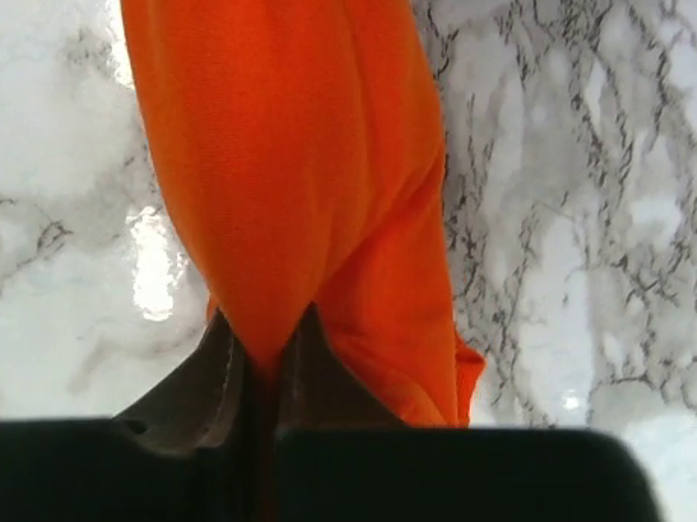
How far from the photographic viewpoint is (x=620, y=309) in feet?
0.671

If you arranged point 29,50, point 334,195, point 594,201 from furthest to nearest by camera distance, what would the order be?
point 594,201
point 29,50
point 334,195

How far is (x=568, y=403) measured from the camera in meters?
0.211

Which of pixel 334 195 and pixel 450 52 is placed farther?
pixel 450 52

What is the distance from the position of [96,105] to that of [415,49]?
0.356 ft

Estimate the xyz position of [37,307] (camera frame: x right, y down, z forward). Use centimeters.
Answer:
(-10.5, 1.6, 19.3)

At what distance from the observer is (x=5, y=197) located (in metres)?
0.184

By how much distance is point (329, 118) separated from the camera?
11.2cm

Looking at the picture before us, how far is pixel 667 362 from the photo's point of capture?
21.0 cm

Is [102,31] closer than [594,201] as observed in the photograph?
Yes

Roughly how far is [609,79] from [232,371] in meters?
0.154

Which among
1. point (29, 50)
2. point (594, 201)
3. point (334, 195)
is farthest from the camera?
point (594, 201)

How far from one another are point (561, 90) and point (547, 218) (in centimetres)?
4.0

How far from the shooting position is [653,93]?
190 mm

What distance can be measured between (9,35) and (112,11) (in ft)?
0.112

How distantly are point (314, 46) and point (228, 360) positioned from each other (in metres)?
0.059

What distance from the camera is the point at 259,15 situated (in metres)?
0.103

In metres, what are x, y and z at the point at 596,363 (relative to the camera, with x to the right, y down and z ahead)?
(0.083, 0.035, 0.208)

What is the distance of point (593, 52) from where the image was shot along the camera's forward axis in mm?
186

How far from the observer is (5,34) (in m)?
0.174

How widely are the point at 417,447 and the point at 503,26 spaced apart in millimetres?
176

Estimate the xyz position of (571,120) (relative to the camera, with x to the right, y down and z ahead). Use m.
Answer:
(0.070, -0.044, 0.190)
